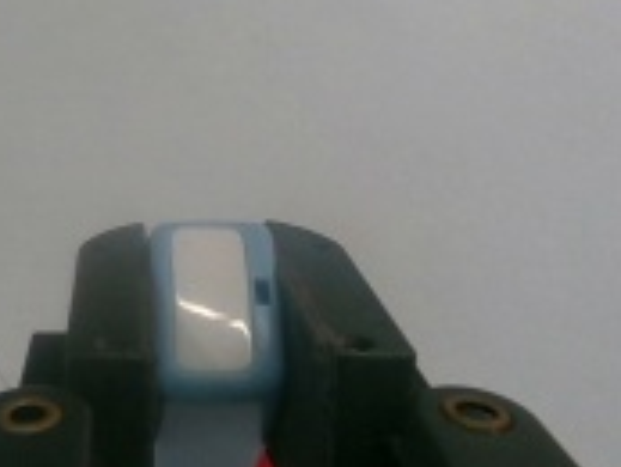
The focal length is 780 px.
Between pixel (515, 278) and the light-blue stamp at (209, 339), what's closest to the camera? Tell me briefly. Closer: the light-blue stamp at (209, 339)
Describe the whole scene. Two black gripper jaws hold a light-blue object with a rounded rectangular shape and a pale panel on its face. Brass-coloured rings are visible on the black parts at either side, and a bit of red shows at the bottom edge. The background is a plain, slightly blurry grey surface.
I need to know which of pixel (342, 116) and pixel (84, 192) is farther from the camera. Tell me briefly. Pixel (342, 116), I'd say.
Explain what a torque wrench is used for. A torque wrench is used to tighten bolts or nuts to a specific torque.
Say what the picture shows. The picture shows a black gripper holding a light-blue object with a pale rectangular panel against a plain grey background.
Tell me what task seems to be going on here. The gripper seems to be holding a small object between its jaws, perhaps to carry it or set it down.
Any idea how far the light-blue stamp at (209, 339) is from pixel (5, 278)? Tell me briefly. Just about 16.0 cm.
